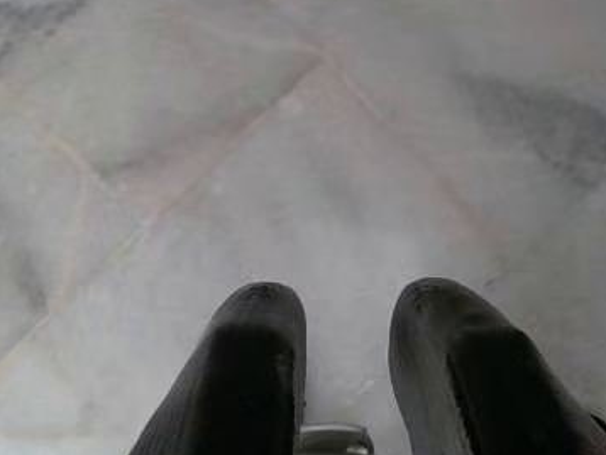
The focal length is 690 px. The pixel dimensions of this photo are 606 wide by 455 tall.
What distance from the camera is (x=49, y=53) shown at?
68.0cm

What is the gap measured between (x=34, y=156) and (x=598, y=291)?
1.861ft

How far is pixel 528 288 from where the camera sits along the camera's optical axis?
2.206 ft

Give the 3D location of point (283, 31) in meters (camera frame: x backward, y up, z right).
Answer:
(-0.696, 0.196, -0.020)

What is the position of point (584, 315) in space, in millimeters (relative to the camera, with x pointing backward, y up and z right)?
(-672, -87, 277)

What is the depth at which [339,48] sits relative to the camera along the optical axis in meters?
0.696

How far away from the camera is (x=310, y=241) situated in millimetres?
664

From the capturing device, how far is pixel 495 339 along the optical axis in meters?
0.074

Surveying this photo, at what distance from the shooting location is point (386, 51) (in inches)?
27.55

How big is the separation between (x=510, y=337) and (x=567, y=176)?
2.199 feet

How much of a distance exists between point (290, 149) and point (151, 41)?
0.175 meters

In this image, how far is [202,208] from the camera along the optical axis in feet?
2.177

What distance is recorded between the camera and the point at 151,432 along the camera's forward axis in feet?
0.229

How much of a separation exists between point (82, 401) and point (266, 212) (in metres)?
0.249

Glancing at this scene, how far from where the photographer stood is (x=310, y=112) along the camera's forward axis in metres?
0.684

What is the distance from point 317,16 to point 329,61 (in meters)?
0.049

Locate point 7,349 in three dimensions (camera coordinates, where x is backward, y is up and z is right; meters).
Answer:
(-0.638, -0.115, -0.278)

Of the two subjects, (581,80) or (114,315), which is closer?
(114,315)

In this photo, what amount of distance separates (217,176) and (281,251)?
0.096 metres
